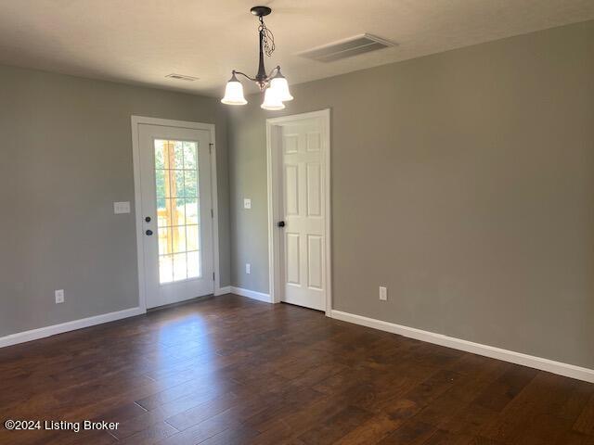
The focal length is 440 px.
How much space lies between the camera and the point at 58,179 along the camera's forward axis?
4215 mm

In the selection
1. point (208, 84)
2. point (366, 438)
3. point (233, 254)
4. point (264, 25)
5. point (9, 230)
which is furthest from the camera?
point (233, 254)

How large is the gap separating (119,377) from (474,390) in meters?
2.54

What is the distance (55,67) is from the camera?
13.0ft

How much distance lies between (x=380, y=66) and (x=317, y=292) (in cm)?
243

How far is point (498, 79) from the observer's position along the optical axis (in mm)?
3377

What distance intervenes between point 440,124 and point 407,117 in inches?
12.6

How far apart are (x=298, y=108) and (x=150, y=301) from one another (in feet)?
8.96

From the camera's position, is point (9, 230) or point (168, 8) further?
point (9, 230)

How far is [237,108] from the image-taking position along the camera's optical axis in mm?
5488

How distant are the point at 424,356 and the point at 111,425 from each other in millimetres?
2352

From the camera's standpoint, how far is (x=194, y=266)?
17.8 feet

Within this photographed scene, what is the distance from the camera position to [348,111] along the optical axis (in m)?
4.35

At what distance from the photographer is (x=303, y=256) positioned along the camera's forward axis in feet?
16.5

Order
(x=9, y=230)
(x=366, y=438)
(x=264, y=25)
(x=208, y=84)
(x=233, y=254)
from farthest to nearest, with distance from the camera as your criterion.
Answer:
(x=233, y=254) > (x=208, y=84) > (x=9, y=230) > (x=264, y=25) > (x=366, y=438)

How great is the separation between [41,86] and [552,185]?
14.5 ft

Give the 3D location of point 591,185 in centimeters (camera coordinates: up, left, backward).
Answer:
(25, -201, -301)

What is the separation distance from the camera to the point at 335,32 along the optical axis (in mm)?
3176

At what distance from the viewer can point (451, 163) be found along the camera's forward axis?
12.1 feet

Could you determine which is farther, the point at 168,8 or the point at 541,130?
the point at 541,130

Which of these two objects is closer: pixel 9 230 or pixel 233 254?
pixel 9 230

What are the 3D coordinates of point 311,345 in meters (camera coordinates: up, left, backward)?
(-1.08, -0.13, -3.88)

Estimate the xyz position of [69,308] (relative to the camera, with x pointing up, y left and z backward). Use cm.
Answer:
(-84, 224, -433)
